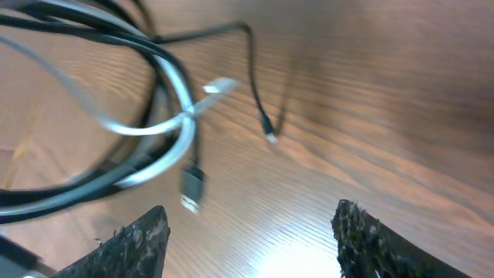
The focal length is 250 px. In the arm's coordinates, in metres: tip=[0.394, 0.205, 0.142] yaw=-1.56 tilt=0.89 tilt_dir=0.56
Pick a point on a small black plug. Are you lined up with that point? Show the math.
Small black plug: pixel (187, 201)
Where the gripper would land if lowered vertically: (338, 221)
Offset right in the picture ≈ -0.184 m
Offset up in the picture ≈ 0.020 m
Picture right, in the arm's axes = (cos(yaw), sin(yaw)) = (cos(-1.56), sin(-1.56)) = (0.011, -1.000)
Picture up, in the arm's axes = (-sin(yaw), cos(yaw)) = (1.000, 0.011)
Move = offset right × picture right + offset up × picture up = -0.184 × (0.011, -1.000) + 0.020 × (1.000, 0.011) = (0.018, 0.184) m
New position = tip + move = (0.394, 0.205) + (0.018, 0.184) = (0.412, 0.389) m
Length of the move = √(0.018² + 0.184²) = 0.185 m
Lined up (within 0.02 m)? 0.185 ≥ 0.02, so no
